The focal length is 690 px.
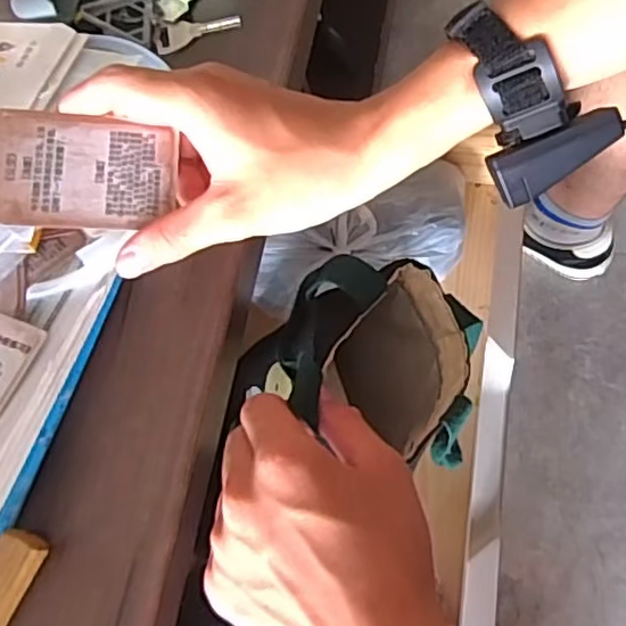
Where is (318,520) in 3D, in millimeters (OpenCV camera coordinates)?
(5, 83, 298)

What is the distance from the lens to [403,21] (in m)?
0.978

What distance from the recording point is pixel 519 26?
0.286 meters

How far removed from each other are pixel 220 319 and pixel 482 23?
22.3 centimetres

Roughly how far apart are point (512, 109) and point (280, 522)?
20.6 centimetres

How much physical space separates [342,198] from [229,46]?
8.41 inches

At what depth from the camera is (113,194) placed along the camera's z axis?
348 mm

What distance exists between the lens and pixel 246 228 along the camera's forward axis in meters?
0.329

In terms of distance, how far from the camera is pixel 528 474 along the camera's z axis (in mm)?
747

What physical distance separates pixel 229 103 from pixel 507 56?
126 millimetres

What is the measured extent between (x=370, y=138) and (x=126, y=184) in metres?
0.122

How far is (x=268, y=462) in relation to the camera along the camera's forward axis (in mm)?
307

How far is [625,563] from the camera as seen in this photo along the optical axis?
706 millimetres

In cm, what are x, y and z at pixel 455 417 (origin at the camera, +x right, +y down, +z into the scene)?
(8.5, 5.9, 40.1)

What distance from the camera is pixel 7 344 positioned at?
0.405 metres

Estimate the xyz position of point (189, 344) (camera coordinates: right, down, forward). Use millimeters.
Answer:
(-67, 15, 416)

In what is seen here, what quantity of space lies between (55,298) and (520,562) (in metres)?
0.545

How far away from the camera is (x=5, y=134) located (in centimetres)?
34.3
